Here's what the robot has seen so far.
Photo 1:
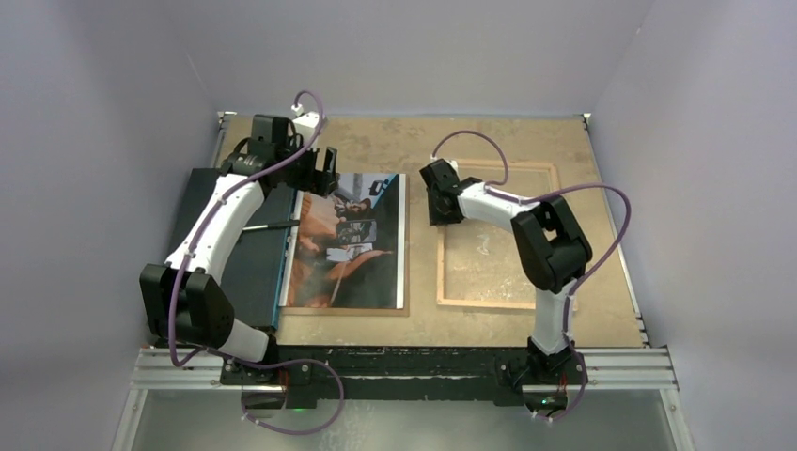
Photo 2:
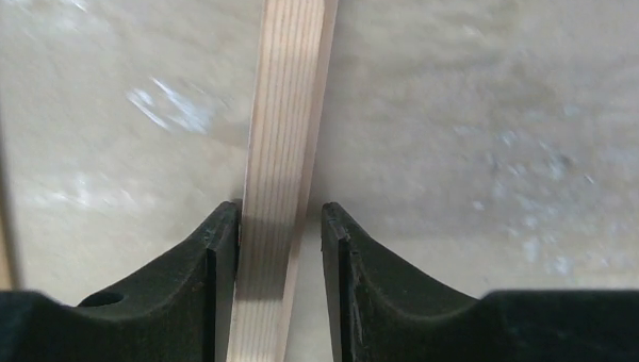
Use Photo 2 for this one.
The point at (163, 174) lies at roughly 14.3 centimeters from the camera.
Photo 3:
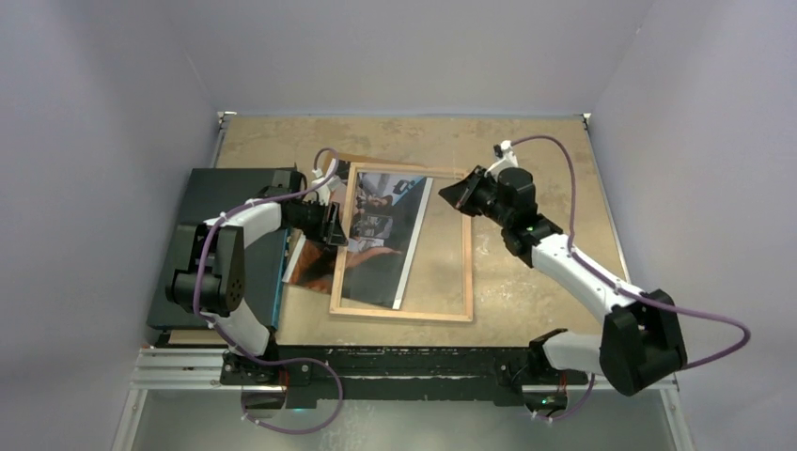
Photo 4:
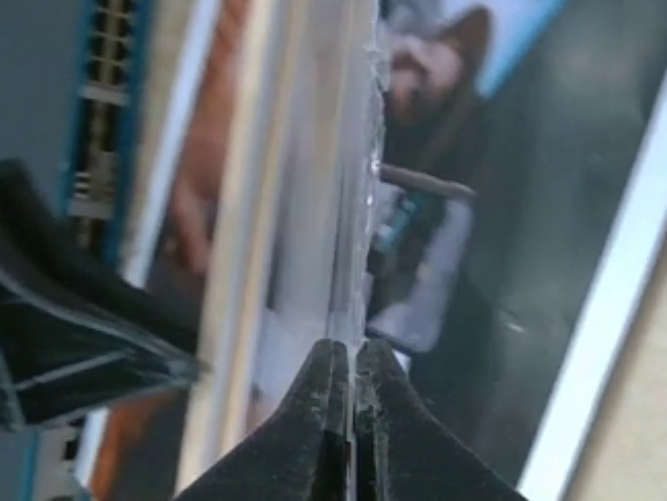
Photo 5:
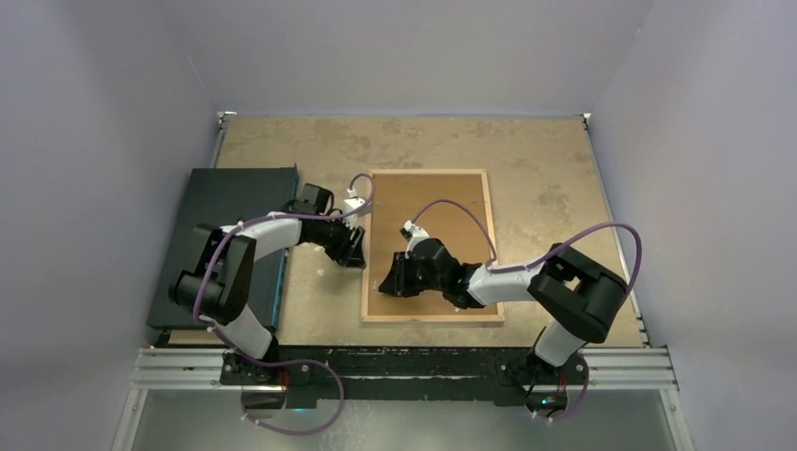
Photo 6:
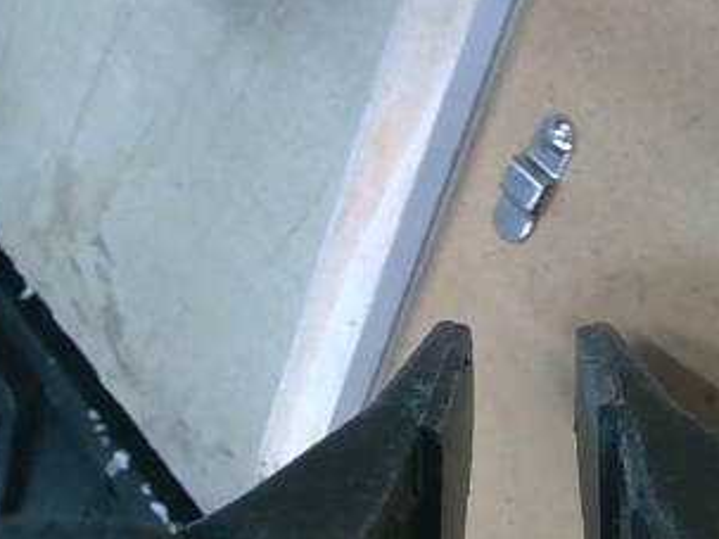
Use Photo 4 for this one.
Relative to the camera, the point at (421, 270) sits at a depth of 35.2 centimeters.
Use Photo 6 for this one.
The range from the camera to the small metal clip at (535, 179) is 15.9 centimeters.
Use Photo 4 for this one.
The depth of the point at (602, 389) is 29.0 centimeters.
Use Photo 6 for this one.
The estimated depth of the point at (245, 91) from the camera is 23.1 centimeters.
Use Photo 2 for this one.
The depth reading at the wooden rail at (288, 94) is 12.8 centimeters.
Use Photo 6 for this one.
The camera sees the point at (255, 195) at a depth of 23.5 centimeters.
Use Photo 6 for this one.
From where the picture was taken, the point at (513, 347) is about 16.9 centimeters away.
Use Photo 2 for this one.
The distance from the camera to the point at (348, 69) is 13.7 centimeters.
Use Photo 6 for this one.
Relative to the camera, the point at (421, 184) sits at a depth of 16.9 centimeters.
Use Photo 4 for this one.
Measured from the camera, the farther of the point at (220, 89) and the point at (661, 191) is the point at (220, 89).
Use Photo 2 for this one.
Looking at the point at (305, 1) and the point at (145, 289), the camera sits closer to the point at (145, 289).
